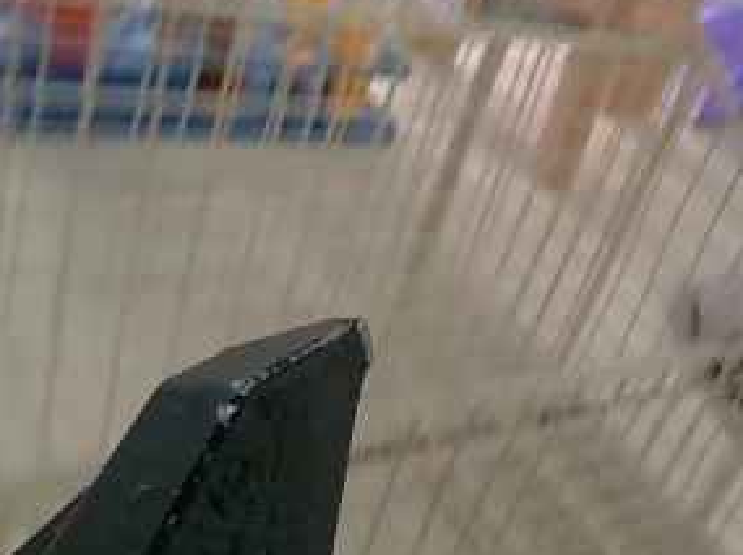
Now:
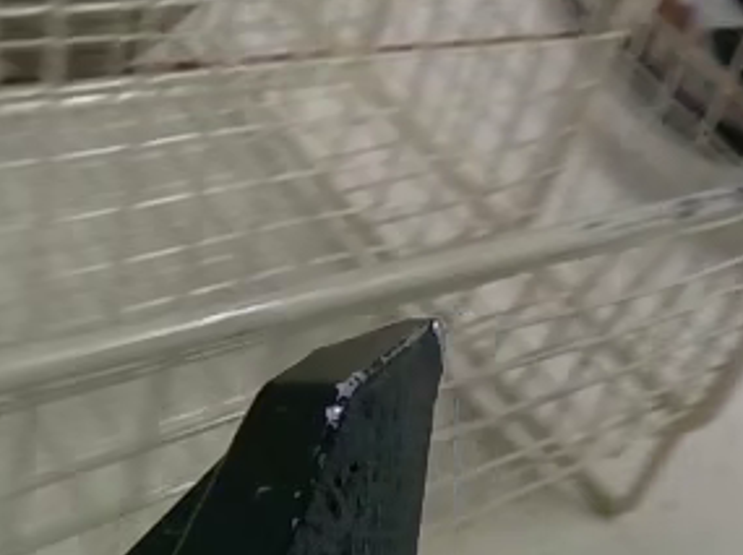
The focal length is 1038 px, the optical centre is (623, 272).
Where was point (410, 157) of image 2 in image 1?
[567, 532]
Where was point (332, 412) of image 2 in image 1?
on the gripper
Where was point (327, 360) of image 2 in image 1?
on the gripper
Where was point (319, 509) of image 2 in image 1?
on the gripper
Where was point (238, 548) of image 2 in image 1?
on the gripper
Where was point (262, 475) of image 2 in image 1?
on the gripper
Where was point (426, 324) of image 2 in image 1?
on the gripper
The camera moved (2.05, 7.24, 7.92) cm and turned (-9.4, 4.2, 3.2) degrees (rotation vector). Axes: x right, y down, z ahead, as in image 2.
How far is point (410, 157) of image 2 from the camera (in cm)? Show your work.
Same point in image 1: (567, 532)
Lens distortion: small
Corrected for the turn = (567, 532) rotated by (9.4, -4.2, -3.2) degrees = (502, 362)
Parallax in y = 362 − 157 = 205 px
Pixels from centre = 362 − 272 = 90 px
Depth = (focal length × move down − pixels from centre × move ahead) ÷ parallax = (1038 × 7.24 − 90 × 7.92) ÷ 205 = (7515.12 − 712.8) ÷ 205 = 6802.32 ÷ 205 = 33.2 cm
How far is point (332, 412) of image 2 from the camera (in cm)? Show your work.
Same point in image 1: it moves with the camera, so can't triangulate
Estimated depth ≈ 7.3 cm
